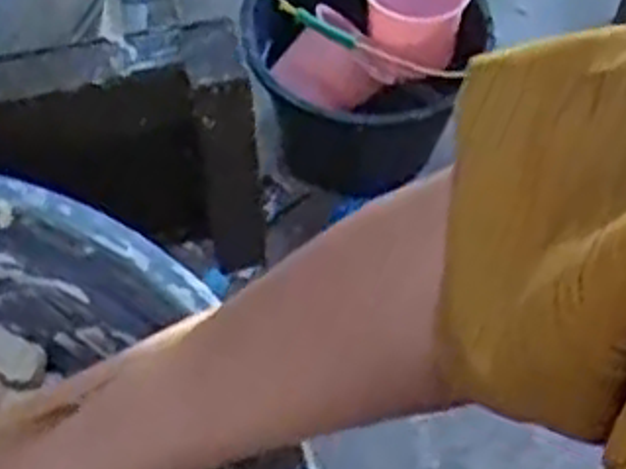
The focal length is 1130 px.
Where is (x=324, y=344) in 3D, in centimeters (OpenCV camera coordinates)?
(0.4, 3.8, 40.0)

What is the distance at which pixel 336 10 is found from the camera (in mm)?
1531

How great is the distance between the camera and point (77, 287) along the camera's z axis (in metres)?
0.535

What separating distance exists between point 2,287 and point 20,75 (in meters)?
0.108

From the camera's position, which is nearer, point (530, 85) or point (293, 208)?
point (530, 85)

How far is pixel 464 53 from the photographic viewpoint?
149.0 cm

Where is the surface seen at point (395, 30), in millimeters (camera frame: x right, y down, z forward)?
(110, -272, 1495)

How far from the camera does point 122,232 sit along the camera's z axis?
50.1 centimetres

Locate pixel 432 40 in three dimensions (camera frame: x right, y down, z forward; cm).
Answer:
(15.9, -25.8, 148.9)

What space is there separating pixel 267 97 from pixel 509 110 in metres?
1.124

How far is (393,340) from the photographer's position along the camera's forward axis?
389 millimetres

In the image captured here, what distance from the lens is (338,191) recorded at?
1.572 metres

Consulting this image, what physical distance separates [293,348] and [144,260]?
0.385 feet

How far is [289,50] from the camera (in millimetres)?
1455

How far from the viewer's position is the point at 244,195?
2.052 feet

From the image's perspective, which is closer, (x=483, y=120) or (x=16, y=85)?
(x=483, y=120)

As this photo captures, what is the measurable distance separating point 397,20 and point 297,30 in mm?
160

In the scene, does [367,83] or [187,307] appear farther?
[367,83]

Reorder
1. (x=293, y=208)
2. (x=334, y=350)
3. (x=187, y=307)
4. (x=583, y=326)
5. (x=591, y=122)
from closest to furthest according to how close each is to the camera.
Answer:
1. (x=583, y=326)
2. (x=591, y=122)
3. (x=334, y=350)
4. (x=187, y=307)
5. (x=293, y=208)

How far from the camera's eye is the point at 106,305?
53.5cm

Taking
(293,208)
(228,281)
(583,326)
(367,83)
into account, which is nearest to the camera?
(583,326)

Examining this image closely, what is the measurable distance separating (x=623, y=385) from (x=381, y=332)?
0.131 m

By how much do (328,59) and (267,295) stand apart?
104.5 cm
